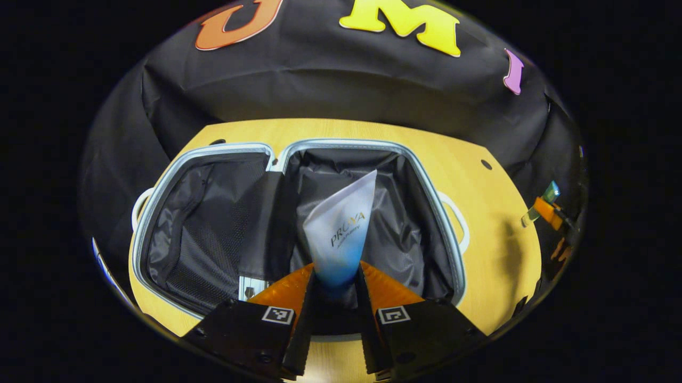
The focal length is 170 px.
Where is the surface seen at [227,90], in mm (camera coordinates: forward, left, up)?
(317, 321, 338)

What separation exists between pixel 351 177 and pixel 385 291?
23.1 centimetres

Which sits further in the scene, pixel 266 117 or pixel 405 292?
pixel 266 117

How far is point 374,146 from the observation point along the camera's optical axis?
27.5 centimetres

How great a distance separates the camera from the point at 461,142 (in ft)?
1.560

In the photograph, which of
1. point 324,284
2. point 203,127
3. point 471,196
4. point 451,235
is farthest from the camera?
point 203,127

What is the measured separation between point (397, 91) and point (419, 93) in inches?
2.67

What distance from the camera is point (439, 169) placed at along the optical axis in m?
0.364

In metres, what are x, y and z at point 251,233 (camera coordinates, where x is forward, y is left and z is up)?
(0.153, 0.090, -0.045)

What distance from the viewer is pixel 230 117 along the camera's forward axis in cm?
40.6

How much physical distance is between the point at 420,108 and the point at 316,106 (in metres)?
0.303

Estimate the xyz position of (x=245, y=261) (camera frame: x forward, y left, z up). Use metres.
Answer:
(0.128, 0.087, -0.070)

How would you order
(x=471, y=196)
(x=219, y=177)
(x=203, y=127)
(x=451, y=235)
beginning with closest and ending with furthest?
(x=451, y=235)
(x=219, y=177)
(x=471, y=196)
(x=203, y=127)

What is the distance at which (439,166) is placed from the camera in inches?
14.66

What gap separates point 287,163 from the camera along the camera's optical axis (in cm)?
24.3

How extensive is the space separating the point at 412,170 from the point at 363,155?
0.088m

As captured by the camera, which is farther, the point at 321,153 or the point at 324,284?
the point at 321,153

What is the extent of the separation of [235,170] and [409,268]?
307 mm

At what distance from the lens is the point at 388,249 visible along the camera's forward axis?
0.219 metres

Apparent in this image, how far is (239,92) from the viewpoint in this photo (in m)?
0.336

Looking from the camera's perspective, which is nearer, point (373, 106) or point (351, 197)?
point (351, 197)

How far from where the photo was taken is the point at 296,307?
0.071m

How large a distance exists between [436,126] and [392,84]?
22.5cm
